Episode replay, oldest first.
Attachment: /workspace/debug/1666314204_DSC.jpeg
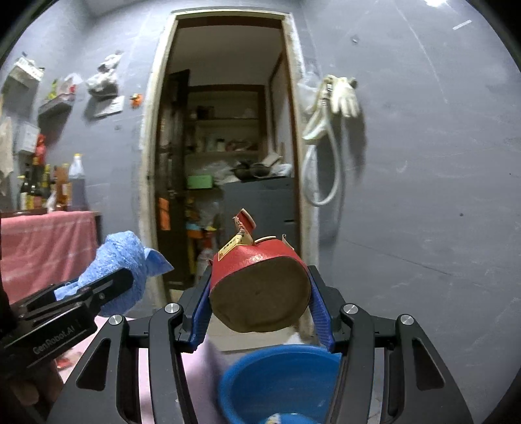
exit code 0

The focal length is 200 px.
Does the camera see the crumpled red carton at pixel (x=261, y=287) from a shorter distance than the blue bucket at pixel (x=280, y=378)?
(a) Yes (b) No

a

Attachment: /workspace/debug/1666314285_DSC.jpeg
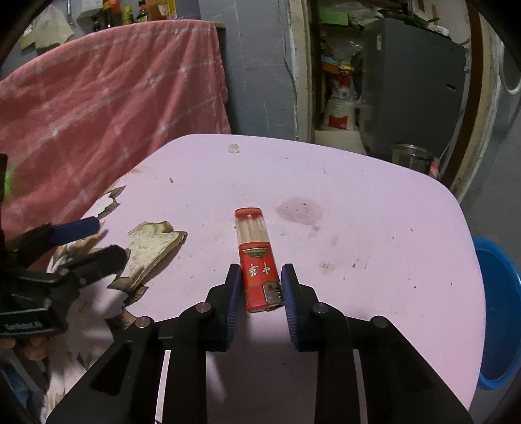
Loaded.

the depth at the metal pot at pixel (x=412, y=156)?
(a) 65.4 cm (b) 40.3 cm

a

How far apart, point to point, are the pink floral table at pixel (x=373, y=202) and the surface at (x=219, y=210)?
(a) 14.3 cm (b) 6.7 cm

a

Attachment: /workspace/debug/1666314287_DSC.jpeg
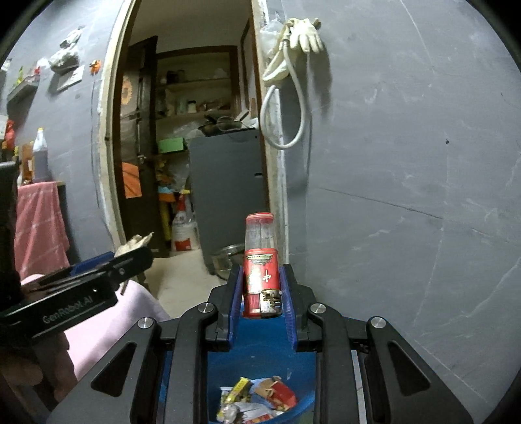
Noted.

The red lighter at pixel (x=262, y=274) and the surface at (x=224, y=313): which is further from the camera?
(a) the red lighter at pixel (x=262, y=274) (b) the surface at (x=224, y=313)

a

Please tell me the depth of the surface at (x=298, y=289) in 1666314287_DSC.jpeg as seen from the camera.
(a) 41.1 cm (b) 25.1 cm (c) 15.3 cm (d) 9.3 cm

d

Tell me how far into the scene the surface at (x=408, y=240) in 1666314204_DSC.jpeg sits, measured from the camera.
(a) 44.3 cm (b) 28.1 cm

a

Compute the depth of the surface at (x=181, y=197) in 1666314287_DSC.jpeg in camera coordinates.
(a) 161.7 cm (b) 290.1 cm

a

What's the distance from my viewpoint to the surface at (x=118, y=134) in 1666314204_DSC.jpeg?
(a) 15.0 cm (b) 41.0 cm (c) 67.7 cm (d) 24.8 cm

c

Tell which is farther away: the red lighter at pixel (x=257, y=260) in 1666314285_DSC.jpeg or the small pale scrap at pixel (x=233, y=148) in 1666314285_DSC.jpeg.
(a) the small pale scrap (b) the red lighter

a

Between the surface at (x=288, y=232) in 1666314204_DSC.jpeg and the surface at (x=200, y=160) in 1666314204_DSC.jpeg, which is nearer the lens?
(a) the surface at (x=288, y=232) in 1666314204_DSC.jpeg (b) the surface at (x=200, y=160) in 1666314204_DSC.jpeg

a

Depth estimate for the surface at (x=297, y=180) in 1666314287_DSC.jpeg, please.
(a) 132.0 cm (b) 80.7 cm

b

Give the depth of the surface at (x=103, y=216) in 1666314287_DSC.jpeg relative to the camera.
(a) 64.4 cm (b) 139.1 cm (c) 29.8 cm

a

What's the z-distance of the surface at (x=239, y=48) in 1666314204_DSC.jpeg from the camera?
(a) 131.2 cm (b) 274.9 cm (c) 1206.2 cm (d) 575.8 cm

a

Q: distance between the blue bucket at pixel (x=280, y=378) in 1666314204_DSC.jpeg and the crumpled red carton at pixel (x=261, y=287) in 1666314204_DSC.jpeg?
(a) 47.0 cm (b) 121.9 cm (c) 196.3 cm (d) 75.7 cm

a

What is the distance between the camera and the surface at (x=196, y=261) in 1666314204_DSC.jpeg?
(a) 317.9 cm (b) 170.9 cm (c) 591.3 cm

b

